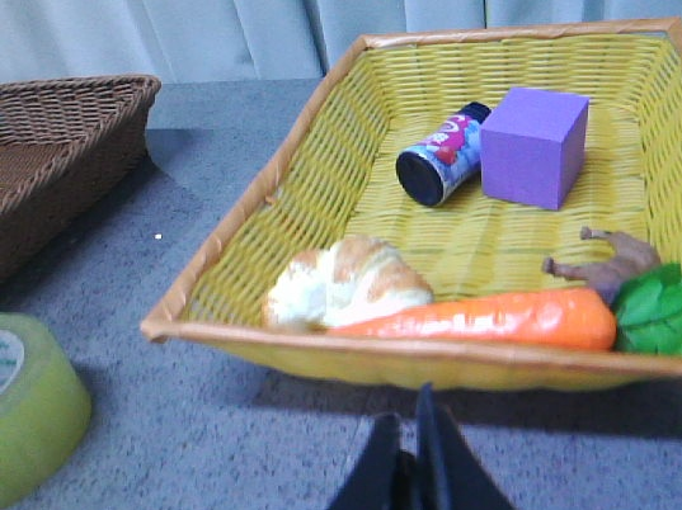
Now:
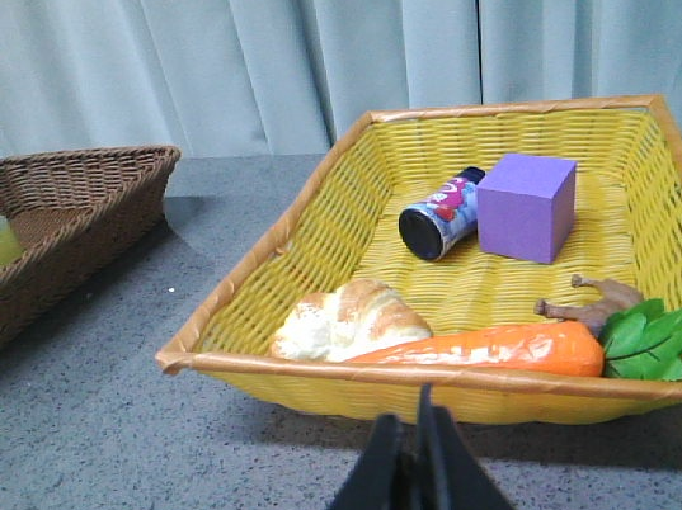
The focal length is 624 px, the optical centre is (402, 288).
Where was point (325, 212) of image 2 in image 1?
[317, 153]
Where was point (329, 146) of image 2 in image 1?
[320, 72]
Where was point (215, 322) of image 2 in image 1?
[203, 284]
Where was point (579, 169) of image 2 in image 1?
[591, 104]
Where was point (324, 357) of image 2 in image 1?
[320, 319]
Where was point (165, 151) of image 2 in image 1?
[144, 81]
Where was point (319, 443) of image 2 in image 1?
[316, 407]
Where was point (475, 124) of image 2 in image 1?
[478, 51]
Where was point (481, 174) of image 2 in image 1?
[486, 111]
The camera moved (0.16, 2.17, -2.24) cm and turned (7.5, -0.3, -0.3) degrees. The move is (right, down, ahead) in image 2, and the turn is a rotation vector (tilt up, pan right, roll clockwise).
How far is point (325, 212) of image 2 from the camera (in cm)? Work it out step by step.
Match in image 1: (317, 153)
Lens distortion: small
Corrected for the turn = (317, 153) rotated by (-7.5, 0.3, 0.3) degrees = (322, 236)
Disparity in y = 236 - 212 = 24 px
Pixels from centre = 236 - 288 = -52 px
Depth = (focal length · move down - pixels from centre · move ahead) / disparity = (624 · 2.17 - (-52) · (-2.24)) / 24 = (1354.08 - 116.48) / 24 = 1237.6 / 24 = 51.6 cm
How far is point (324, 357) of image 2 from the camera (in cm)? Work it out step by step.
Match in image 1: (320, 319)
Lens distortion: small
Corrected for the turn = (320, 319) rotated by (-7.5, 0.3, 0.3) degrees = (322, 401)
Disparity in y = 401 - 357 = 44 px
Pixels from centre = 401 - 288 = 113 px
Depth = (focal length · move down - pixels from centre · move ahead) / disparity = (624 · 2.17 - 113 · (-2.24)) / 44 = (1354.08 - (-253.12)) / 44 = 1607.2 / 44 = 36.5 cm
